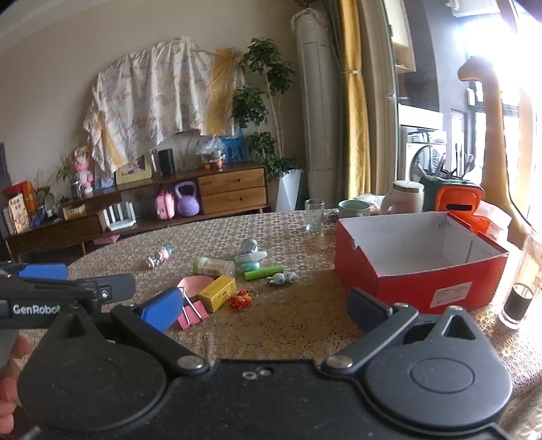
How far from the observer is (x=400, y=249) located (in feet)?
1.580

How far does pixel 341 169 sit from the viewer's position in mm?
1811

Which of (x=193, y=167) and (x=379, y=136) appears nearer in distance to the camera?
(x=379, y=136)

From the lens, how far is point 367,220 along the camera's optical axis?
1.503 ft

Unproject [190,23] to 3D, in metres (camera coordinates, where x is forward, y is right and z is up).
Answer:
(1.464, -0.624, 1.700)

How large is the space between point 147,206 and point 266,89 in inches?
52.18

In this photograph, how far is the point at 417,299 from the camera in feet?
0.943

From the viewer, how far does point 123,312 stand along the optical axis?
76mm

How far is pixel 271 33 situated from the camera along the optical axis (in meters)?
1.603

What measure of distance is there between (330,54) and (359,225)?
1.700 m

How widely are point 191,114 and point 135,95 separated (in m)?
0.508

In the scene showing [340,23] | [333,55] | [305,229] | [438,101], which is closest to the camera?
[305,229]

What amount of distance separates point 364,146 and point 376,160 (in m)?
0.144

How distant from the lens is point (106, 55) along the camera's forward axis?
1382mm

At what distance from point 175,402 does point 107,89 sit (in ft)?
7.237

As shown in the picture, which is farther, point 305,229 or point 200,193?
point 200,193

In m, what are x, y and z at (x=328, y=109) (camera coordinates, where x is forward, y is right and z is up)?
(1.681, 0.456, 0.908)

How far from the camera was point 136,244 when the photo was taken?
2.209ft

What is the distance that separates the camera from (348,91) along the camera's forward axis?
1504 millimetres

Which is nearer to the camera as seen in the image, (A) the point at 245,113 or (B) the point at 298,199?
(A) the point at 245,113

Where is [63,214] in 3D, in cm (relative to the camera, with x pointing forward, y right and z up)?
(149.3, -157.9, 13.4)

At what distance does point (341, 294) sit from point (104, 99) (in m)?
2.095

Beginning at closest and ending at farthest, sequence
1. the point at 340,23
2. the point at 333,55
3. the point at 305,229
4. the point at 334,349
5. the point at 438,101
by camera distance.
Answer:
the point at 334,349 < the point at 305,229 < the point at 340,23 < the point at 333,55 < the point at 438,101
